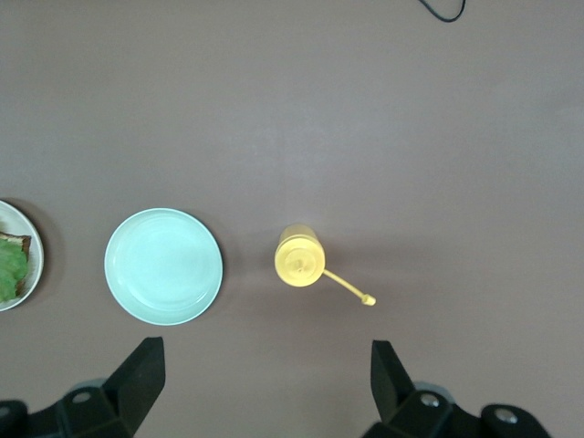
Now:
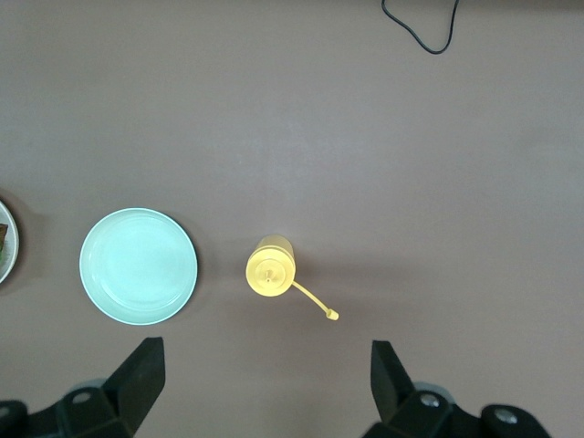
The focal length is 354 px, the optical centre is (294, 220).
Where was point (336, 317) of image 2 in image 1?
[372, 302]
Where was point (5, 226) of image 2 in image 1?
[29, 237]
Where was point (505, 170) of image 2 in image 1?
[530, 137]
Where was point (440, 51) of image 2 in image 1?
[454, 18]
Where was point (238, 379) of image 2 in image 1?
[272, 371]
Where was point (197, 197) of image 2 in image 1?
[216, 192]
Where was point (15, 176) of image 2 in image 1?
[33, 187]
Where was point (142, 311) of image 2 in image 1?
[171, 311]
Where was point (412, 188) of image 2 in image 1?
[435, 164]
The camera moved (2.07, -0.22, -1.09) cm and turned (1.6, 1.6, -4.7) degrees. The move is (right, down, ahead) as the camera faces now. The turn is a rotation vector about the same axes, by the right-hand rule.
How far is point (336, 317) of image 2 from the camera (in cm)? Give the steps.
Same point in image 1: (372, 302)
Lens distortion: small
Without the rotation = (372, 302) rotated by (-1.6, -1.6, 4.7) degrees = (355, 318)
Disparity in x = 355 - 336 = 19 px
Pixels from centre = 355 - 294 = 61 px
Depth = (focal length × move right - pixels from centre × move ahead) / disparity = (354 × 2.07 - 61 × (-1.09)) / 19 = (732.78 - (-66.49)) / 19 = 799.27 / 19 = 42.1 cm
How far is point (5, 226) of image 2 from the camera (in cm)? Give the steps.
Same point in image 1: (29, 237)
Lens distortion: small
Without the rotation = (29, 237) rotated by (-1.6, -1.6, 4.7) degrees = (12, 225)
Disparity in x = 12 - 5 = 7 px, too small to triangulate
Estimated depth ≈ 59.9 cm
